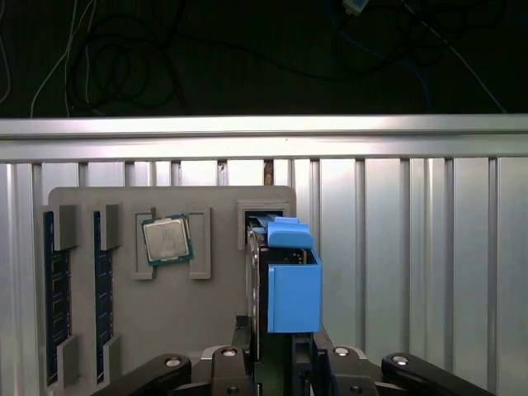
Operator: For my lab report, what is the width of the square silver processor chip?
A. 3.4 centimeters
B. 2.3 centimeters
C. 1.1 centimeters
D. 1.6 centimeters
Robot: A. 3.4 centimeters
